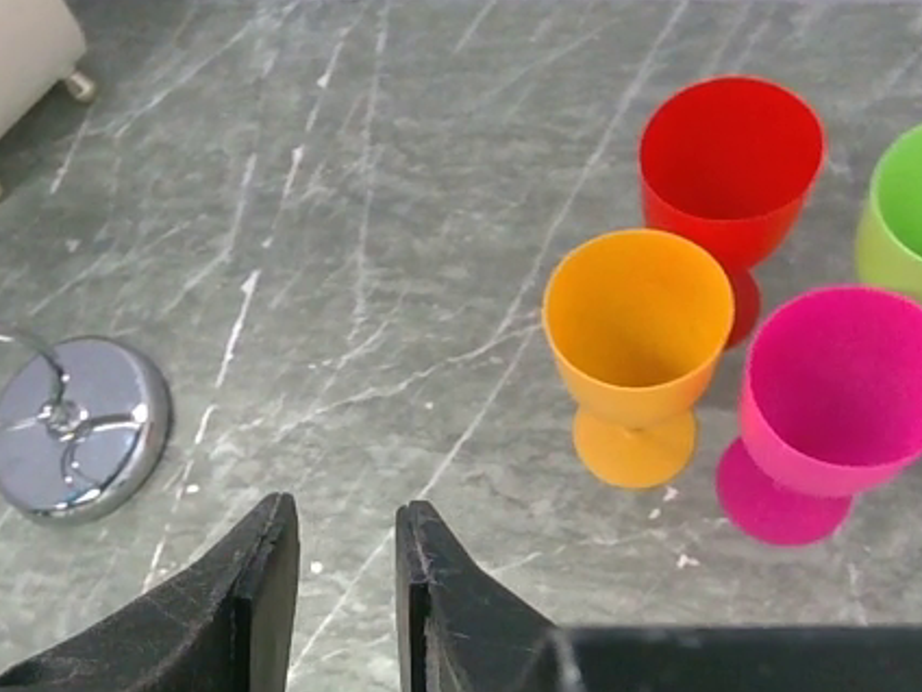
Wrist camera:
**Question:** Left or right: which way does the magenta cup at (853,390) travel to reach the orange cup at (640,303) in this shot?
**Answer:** left

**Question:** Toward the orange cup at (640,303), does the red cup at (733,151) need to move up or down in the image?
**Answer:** down

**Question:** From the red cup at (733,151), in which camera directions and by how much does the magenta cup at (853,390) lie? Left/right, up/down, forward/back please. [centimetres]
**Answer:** right 4.2, down 12.7, back 3.8

